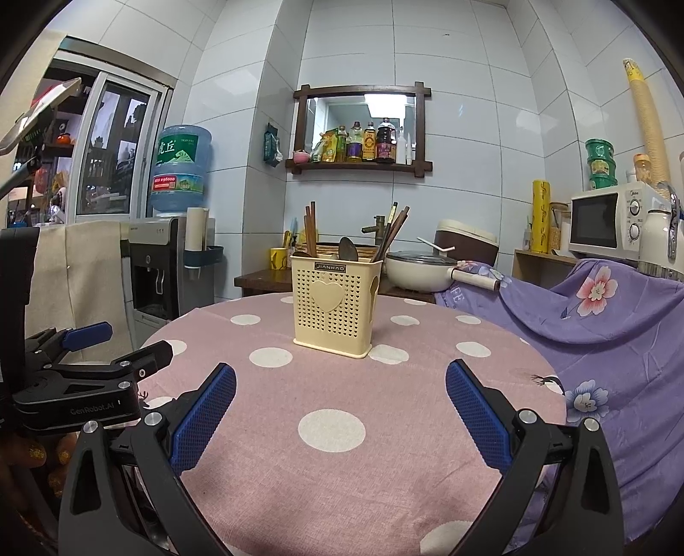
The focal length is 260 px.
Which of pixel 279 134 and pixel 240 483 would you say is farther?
pixel 279 134

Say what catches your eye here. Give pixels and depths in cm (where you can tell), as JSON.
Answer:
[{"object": "purple flowered cloth", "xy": [599, 317]}, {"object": "white pan", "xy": [423, 270], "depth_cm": 87.4}, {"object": "microwave", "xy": [607, 225]}]

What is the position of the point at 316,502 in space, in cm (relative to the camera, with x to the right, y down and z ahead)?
(-1.9, 16.5, 15.2)

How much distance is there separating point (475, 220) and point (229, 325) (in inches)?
48.53

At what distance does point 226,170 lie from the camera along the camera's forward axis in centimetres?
101.8

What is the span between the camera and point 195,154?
87.6 cm

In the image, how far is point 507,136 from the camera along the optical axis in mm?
1054

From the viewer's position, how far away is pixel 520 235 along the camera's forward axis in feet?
3.791

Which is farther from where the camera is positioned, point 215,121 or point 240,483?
point 215,121

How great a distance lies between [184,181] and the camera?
2.859 ft

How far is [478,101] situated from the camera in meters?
1.046

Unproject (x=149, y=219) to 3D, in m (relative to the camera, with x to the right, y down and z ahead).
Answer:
(-0.795, -0.285, 0.845)

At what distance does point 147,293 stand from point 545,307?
1547 mm

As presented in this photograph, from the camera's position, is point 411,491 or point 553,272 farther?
point 553,272

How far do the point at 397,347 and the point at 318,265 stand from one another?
0.202 meters

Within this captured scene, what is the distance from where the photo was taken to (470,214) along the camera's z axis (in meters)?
1.203

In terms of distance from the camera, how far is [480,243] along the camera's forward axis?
1.002 metres

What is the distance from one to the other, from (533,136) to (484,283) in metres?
1.087
